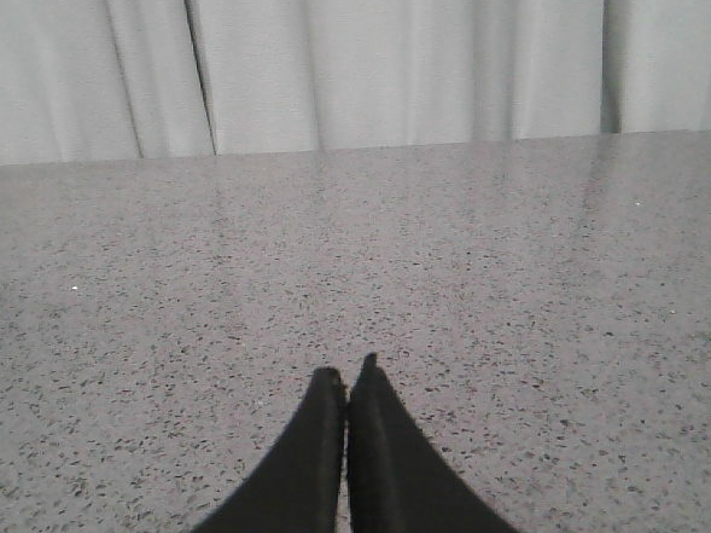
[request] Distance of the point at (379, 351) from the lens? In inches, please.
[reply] That's 11.0 inches.
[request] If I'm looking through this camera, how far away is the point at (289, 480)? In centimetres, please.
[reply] 7.6 centimetres or so.
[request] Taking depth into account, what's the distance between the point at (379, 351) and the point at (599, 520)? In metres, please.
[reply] Best guess: 0.115 metres.
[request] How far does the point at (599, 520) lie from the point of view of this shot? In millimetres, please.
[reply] Roughly 194 millimetres.
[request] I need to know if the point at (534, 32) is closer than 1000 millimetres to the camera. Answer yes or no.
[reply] yes
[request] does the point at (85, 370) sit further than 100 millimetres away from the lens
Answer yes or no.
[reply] yes
